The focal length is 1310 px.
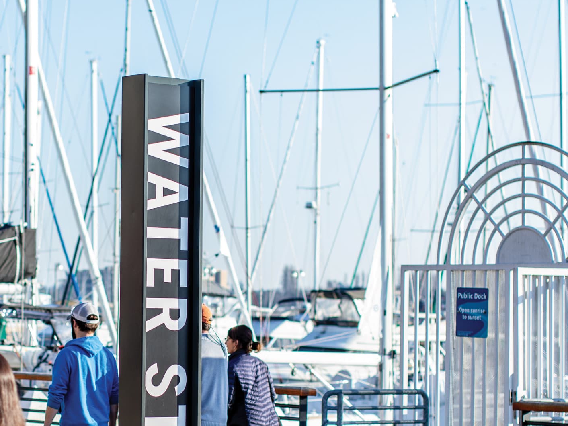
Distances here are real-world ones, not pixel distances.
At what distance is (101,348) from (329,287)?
4479 centimetres

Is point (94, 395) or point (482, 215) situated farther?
point (482, 215)

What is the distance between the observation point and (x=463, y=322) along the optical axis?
1246cm

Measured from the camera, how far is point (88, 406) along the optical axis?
9815mm

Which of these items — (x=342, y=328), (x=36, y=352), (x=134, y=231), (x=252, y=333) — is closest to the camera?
(x=134, y=231)

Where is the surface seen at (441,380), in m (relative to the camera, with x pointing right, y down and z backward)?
(1.88, 2.01, -15.93)

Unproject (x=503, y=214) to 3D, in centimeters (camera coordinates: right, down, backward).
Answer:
(208, 3, -1294)

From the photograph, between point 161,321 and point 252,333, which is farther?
point 252,333

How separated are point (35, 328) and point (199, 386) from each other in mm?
20806

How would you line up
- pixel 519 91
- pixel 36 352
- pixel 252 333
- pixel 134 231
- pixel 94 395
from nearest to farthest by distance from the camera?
pixel 134 231 < pixel 94 395 < pixel 252 333 < pixel 519 91 < pixel 36 352

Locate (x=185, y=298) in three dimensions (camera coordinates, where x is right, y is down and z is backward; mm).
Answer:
(-584, 507, -7807)

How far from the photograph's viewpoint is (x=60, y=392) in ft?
32.0

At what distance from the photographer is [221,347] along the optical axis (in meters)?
10.9

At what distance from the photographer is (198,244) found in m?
7.81

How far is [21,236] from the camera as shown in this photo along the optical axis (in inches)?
912

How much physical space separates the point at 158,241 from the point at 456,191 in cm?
604

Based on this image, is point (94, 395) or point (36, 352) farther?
point (36, 352)

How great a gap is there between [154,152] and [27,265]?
53.5 feet

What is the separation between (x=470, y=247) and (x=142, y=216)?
6.35 meters

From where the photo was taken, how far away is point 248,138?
4619 centimetres

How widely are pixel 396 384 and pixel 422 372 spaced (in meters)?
0.38

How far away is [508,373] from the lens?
1222 centimetres

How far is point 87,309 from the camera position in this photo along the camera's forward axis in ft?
31.8
